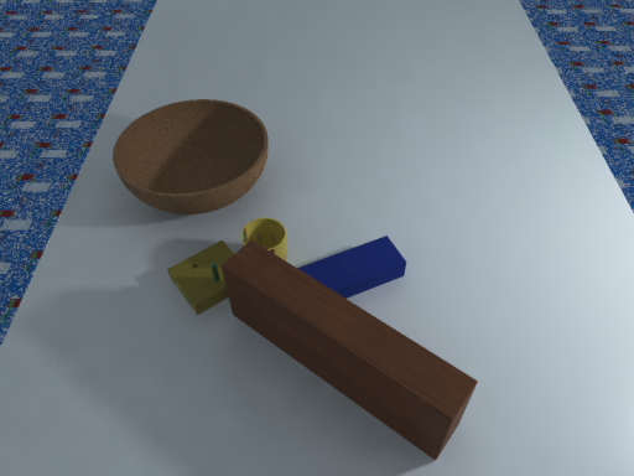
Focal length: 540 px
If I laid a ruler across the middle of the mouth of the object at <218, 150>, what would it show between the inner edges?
0.158 metres

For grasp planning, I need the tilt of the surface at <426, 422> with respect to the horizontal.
90 deg

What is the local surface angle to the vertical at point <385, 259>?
90 deg

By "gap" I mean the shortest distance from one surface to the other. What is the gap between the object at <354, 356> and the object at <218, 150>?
0.089 metres

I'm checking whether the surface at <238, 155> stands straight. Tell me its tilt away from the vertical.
50 deg

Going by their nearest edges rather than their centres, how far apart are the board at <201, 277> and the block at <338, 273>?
0.041 metres

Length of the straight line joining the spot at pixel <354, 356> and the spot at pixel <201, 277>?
0.191 metres

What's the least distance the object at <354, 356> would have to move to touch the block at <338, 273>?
0.010 metres

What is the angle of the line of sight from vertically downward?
42 deg

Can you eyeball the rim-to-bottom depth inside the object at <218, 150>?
0.056 metres

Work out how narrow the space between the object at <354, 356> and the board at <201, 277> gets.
0.011 metres

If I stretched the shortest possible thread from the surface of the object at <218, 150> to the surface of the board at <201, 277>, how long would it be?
0.035 metres

